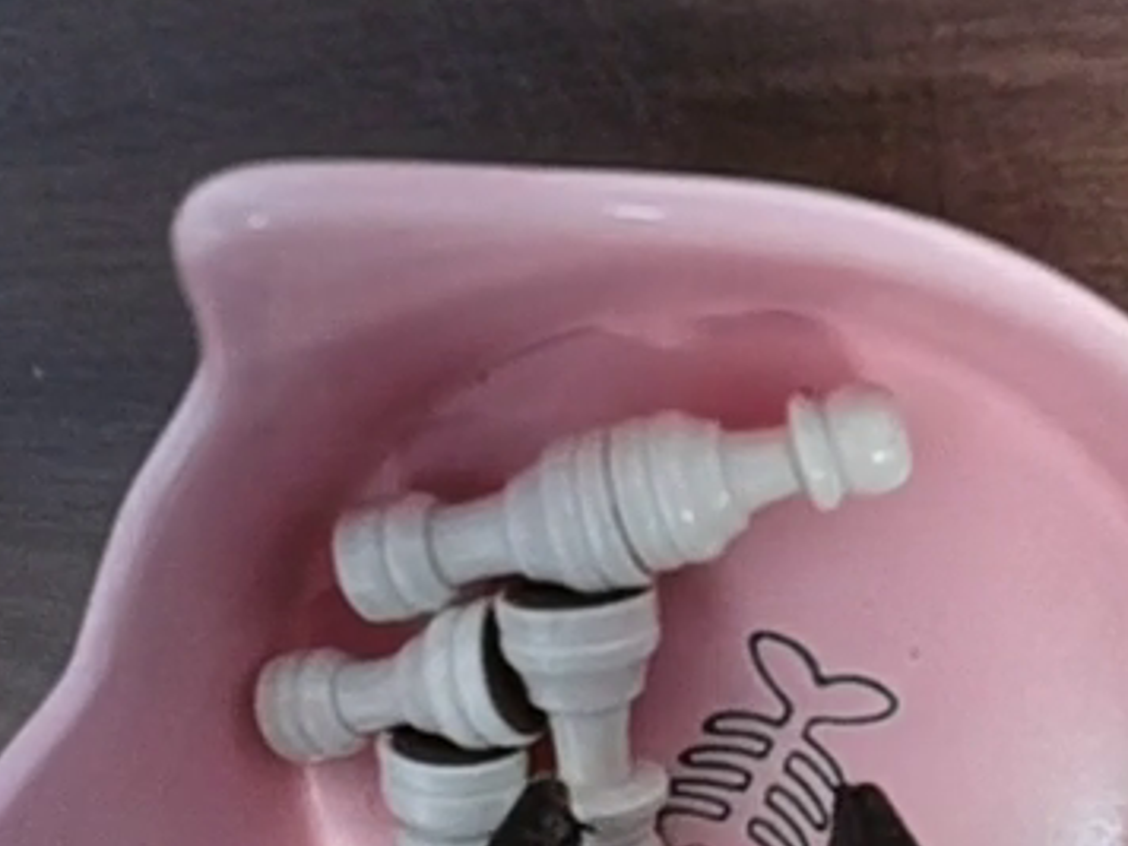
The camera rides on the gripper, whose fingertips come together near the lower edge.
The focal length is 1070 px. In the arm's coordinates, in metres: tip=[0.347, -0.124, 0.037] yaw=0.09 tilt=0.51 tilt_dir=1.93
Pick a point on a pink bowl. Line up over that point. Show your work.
Pink bowl: at (1091, 644)
Spot straight below the gripper: (729, 767)
Gap right in the picture ≈ 0.038 m
Gap up in the picture ≈ 0.016 m
Picture right, in the arm's axes = (cos(yaw), sin(yaw)) = (cos(0.09), sin(0.09)) = (0.996, 0.090)
Picture up, in the arm's axes = (-sin(yaw), cos(yaw)) = (-0.090, 0.996)
Move = gap right × picture right + gap up × picture up = 0.038 × (0.996, 0.090) + 0.016 × (-0.090, 0.996) = (0.036, 0.019) m
Target = tip + move = (0.347, -0.124) + (0.036, 0.019) = (0.383, -0.105) m
Distance to move = √(0.036² + 0.019²) = 0.041 m
Lined up to begin with (within 0.02 m)? 0.041 ≥ 0.02, so no
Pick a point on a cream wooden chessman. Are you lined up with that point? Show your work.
Cream wooden chessman: at (625, 502)
Spot straight below the gripper: (729, 767)
Gap right in the picture ≈ -0.008 m
Gap up in the picture ≈ 0.032 m
Picture right, in the arm's axes = (cos(yaw), sin(yaw)) = (cos(0.09), sin(0.09)) = (0.996, 0.090)
Picture up, in the arm's axes = (-sin(yaw), cos(yaw)) = (-0.090, 0.996)
Move = gap right × picture right + gap up × picture up = -0.008 × (0.996, 0.090) + 0.032 × (-0.090, 0.996) = (-0.011, 0.031) m
Target = tip + move = (0.347, -0.124) + (-0.011, 0.031) = (0.336, -0.093) m
Distance to move = √((-0.011)² + 0.031²) = 0.033 m
Lined up (within 0.02 m)? 0.033 ≥ 0.02, so no
